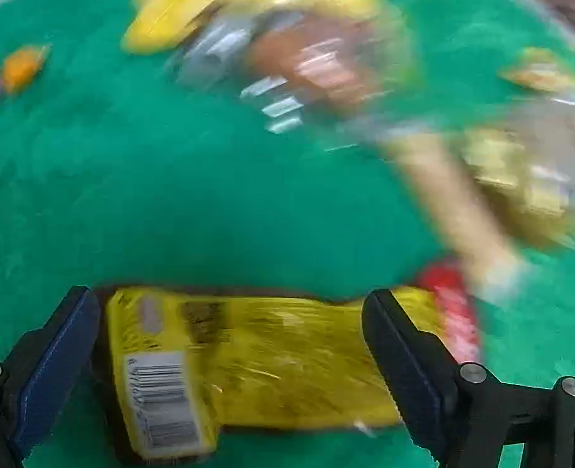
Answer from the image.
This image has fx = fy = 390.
Input: How much distance separates the camera from the point at 511,325? Give it in m.
Output: I'd estimate 0.176 m.
Input: Camera-wise, the point at 19,106 or the point at 211,458, which is closer?
Output: The point at 211,458 is nearer.
Input: Determine whether the point at 395,307 or the point at 453,318 is closer to the camera.
Output: The point at 395,307, I think.
